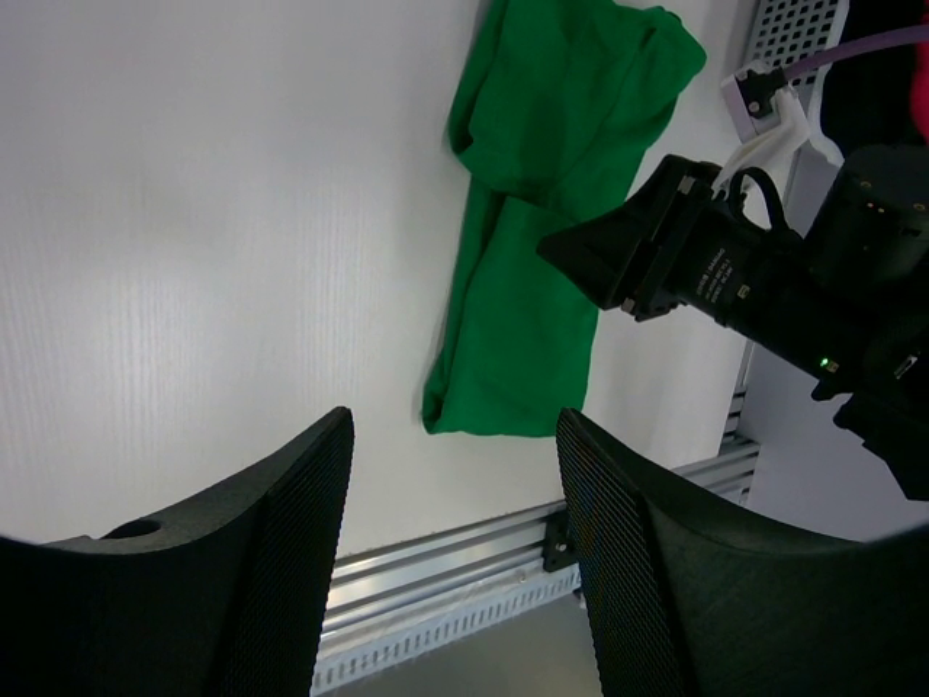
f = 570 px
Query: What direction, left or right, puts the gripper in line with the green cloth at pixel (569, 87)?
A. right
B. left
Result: A
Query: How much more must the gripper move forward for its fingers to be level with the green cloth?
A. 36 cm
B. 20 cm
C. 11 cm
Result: A
